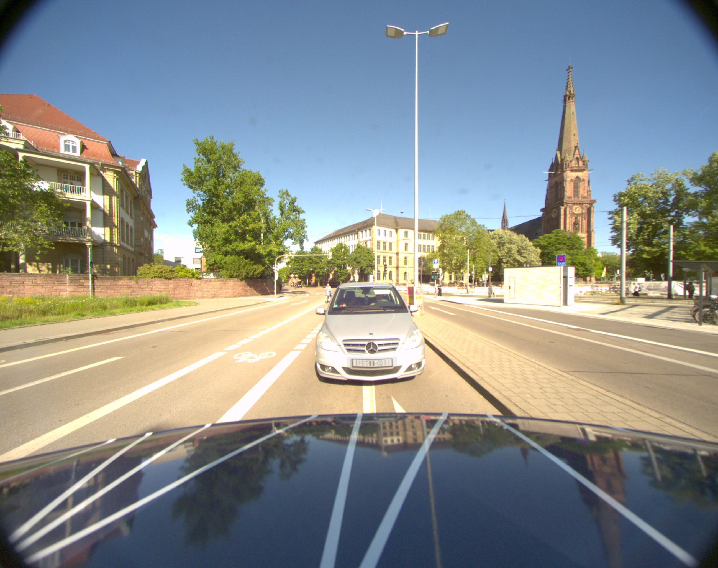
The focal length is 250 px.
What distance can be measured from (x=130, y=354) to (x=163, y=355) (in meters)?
1.07

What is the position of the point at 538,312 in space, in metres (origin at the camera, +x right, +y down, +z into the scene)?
(10.35, 1.48, 14.67)

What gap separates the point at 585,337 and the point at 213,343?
1161cm

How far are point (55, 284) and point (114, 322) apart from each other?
1393 centimetres

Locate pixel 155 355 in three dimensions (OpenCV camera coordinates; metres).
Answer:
(-5.24, 1.74, 6.45)

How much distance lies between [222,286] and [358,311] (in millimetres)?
27748

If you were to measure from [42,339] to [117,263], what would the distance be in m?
29.4

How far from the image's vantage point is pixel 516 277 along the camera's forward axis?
19.3 metres

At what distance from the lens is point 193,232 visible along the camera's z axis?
34.4 m

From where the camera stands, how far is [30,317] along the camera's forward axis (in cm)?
1079

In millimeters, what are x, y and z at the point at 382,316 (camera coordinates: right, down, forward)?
(398, 542, 4545)

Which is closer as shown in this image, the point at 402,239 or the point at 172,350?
the point at 172,350

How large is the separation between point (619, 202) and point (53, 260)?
79080 millimetres

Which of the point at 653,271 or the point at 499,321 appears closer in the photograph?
the point at 499,321

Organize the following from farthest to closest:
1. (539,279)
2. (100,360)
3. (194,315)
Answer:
(539,279) > (194,315) > (100,360)

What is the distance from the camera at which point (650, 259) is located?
4057 cm

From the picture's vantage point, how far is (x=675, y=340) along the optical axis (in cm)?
757

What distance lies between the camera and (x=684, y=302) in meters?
21.7

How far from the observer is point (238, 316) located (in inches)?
564

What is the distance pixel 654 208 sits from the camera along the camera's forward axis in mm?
39613

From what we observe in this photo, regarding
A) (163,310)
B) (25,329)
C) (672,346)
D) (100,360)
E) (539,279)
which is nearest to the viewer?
(100,360)

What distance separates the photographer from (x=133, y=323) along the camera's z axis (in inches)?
440
